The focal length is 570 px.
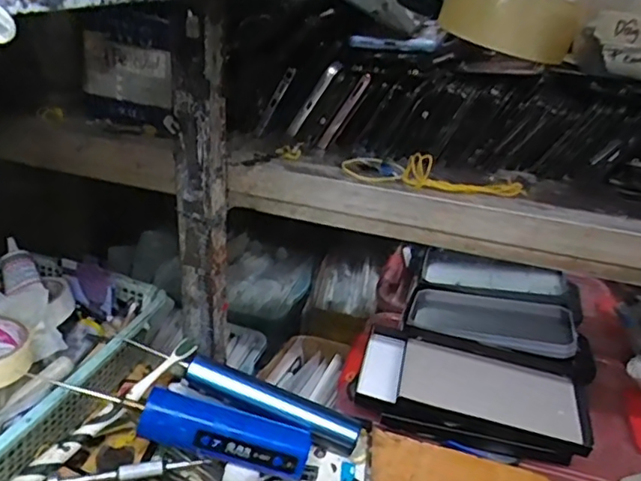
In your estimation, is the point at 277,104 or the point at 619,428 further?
the point at 619,428

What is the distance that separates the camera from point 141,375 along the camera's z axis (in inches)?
21.83

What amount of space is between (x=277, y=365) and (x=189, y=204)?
0.327 m

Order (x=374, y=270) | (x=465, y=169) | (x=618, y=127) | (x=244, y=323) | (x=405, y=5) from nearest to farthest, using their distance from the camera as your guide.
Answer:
1. (x=618, y=127)
2. (x=465, y=169)
3. (x=405, y=5)
4. (x=244, y=323)
5. (x=374, y=270)

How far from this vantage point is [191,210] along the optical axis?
439 millimetres

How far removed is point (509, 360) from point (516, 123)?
0.257 meters

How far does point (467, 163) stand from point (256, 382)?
251mm

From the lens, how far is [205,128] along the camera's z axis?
40.5 cm

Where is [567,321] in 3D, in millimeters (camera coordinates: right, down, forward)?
(275, 91, 637)

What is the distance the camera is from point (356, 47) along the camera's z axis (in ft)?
1.437

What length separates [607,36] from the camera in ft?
1.262

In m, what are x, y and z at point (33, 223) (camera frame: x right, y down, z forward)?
(-0.424, -0.025, 0.843)

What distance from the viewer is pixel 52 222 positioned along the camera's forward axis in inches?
33.35

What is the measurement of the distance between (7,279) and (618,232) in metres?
0.537

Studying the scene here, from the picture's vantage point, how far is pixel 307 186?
17.14 inches

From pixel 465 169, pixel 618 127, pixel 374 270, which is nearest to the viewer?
pixel 618 127

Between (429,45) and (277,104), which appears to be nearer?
(429,45)

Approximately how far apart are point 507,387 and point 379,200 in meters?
0.257

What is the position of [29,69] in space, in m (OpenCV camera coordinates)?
(-0.241, -0.142, 0.473)

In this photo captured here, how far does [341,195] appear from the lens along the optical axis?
1.412 ft

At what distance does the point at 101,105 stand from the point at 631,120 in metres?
0.423

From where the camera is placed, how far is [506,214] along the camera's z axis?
400 mm

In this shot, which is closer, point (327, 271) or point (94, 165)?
point (94, 165)
